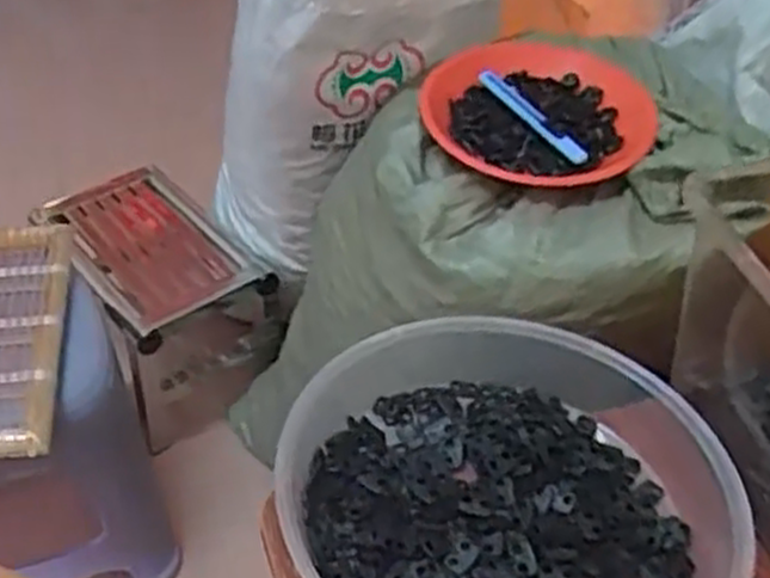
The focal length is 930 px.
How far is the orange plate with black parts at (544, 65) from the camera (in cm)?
81.7
